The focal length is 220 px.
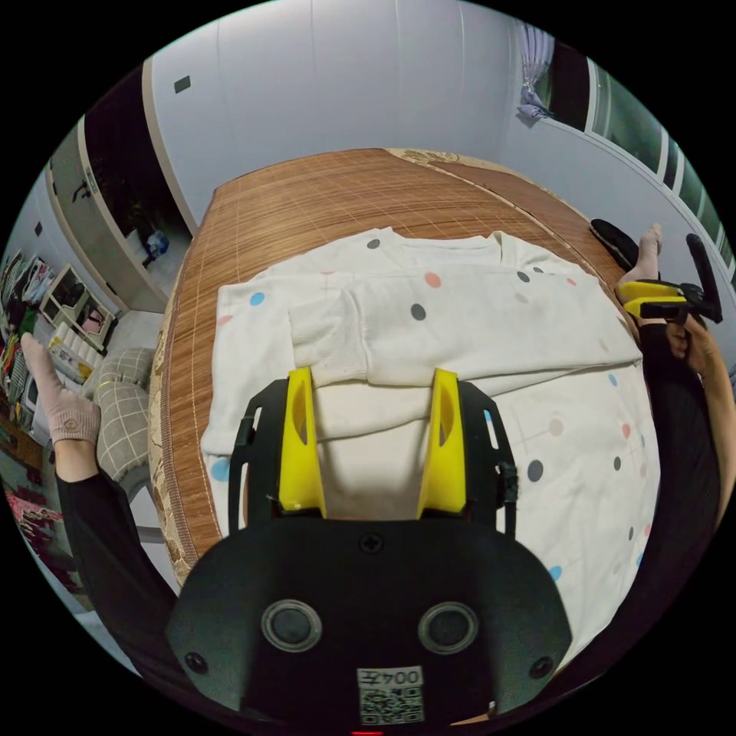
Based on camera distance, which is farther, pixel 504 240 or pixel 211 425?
pixel 504 240

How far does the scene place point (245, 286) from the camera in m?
0.285

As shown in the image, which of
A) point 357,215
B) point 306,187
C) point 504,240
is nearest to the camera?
point 504,240

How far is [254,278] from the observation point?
1.000 feet

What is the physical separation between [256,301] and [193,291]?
19.7cm

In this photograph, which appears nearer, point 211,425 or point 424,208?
point 211,425

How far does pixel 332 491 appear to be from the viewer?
0.188 metres

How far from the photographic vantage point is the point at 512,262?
34.8 centimetres

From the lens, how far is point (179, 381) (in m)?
0.239

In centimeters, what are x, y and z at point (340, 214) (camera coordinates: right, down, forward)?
(-7.4, -39.2, 44.1)

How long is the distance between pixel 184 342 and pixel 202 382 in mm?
102

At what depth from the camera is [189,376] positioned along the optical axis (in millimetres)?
243

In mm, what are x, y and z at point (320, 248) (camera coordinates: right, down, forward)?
(-87, -222, 335)

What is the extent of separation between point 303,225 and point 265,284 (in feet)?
0.785

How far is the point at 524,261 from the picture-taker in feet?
1.149

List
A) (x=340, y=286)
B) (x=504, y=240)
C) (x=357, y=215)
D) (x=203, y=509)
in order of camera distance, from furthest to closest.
(x=357, y=215), (x=504, y=240), (x=340, y=286), (x=203, y=509)

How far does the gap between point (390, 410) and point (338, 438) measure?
0.196 feet

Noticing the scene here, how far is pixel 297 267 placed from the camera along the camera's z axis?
0.311 metres

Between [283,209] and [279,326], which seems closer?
[279,326]

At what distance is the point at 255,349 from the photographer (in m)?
0.236

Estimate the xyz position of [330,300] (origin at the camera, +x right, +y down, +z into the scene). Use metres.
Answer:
(-0.053, -0.101, 0.279)

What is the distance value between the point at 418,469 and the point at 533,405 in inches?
6.65

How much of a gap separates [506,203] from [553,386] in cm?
75.3
